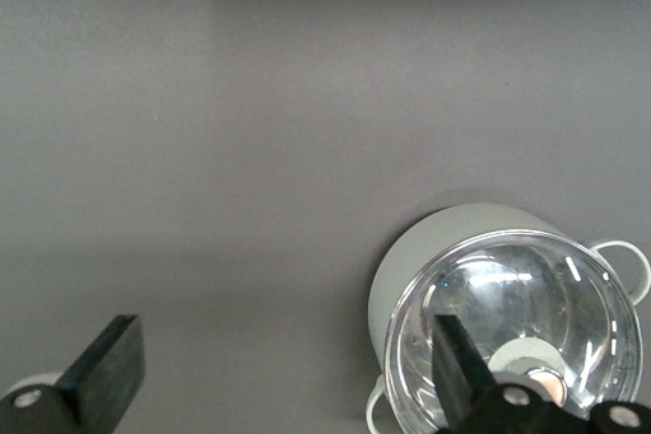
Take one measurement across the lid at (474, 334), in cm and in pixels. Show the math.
True size ≈ 24.2 cm
Edges: (386, 350), (634, 308)
Size in the image = √((634 − 386)² + (350 − 308)²) = 252 px
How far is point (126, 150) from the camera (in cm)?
57.1
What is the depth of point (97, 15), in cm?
55.8
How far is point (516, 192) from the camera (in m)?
0.575
